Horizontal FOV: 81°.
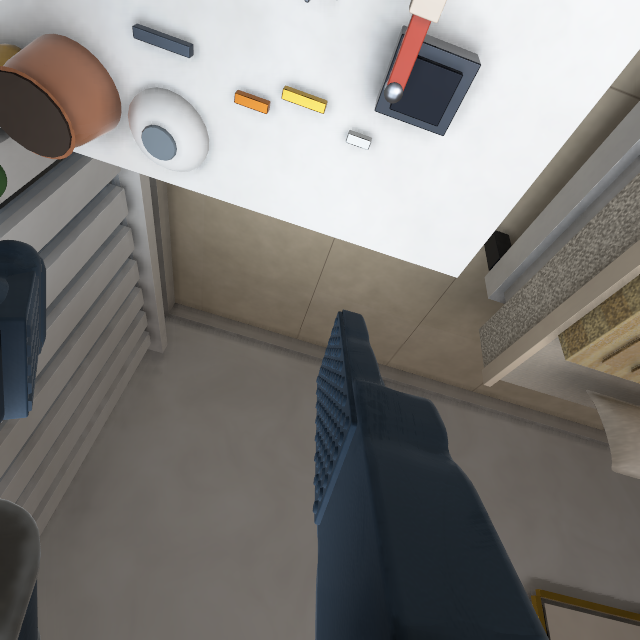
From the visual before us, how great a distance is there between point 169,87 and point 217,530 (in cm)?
167.8

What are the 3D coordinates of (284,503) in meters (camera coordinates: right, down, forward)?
(-0.169, 0.875, 1.772)

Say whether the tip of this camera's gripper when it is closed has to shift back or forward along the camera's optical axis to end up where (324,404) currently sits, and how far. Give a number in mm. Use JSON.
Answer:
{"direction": "back", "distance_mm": 32}

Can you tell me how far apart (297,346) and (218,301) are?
541 millimetres

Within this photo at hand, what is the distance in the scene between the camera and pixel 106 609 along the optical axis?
55.02 inches

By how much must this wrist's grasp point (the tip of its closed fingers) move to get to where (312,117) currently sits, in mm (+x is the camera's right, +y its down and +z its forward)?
(-14, -338, 458)

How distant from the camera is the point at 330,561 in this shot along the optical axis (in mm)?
71

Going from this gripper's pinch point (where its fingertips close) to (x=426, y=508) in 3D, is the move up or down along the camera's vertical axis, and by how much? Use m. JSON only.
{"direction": "down", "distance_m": 0.019}

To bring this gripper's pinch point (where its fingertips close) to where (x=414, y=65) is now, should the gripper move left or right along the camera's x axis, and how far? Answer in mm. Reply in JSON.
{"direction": "right", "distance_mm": 119}

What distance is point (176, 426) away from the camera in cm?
185.4

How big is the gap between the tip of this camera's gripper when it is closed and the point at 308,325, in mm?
2053

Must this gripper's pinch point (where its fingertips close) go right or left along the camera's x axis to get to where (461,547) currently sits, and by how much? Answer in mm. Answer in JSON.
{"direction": "right", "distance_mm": 18}

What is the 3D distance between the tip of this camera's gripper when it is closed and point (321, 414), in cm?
3.7

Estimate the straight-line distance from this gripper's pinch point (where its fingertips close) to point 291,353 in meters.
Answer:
2.156

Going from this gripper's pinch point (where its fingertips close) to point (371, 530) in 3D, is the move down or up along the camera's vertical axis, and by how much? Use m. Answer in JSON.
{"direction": "down", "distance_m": 0.021}

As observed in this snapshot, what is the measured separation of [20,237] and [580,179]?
1.477 metres

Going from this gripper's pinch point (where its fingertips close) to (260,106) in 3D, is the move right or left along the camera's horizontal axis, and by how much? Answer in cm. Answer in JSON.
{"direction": "left", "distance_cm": 9.6}

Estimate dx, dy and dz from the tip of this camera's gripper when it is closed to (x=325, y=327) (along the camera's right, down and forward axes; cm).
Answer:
(3.0, 3.4, 203.9)

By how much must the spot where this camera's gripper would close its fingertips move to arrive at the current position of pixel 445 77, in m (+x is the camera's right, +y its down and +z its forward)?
(0.160, -0.324, 0.337)

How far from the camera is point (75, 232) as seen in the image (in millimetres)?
1045
